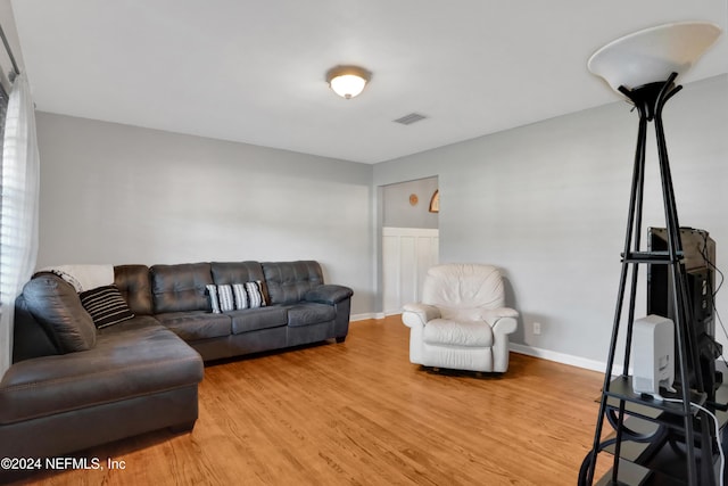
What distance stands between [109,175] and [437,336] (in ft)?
11.8

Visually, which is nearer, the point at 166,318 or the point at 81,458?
the point at 81,458

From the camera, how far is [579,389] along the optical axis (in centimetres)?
288

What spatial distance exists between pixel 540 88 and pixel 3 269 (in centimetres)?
374

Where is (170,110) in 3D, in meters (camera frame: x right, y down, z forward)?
(-1.80, -1.23, 3.40)

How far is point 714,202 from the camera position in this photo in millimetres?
2703

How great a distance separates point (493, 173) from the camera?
4.12 metres

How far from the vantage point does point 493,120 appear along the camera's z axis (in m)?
3.65

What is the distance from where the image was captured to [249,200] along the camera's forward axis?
4.59m

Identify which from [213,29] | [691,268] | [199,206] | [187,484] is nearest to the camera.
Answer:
[691,268]

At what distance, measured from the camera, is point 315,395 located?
2.79 metres

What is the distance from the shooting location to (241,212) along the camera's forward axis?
14.9 feet

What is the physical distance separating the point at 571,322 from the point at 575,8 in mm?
2662

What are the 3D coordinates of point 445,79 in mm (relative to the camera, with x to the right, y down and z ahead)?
(606, -1221, 2730)

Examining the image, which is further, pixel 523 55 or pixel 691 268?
pixel 523 55

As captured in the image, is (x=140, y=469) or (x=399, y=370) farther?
(x=399, y=370)

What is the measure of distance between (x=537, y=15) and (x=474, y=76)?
74cm

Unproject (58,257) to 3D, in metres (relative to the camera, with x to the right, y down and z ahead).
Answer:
(-2.90, 0.14, 3.48)

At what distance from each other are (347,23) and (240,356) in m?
3.21

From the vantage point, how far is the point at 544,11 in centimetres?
193

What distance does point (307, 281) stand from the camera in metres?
4.68

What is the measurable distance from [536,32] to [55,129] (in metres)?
4.15

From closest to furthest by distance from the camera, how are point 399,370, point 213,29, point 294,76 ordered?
point 213,29
point 294,76
point 399,370
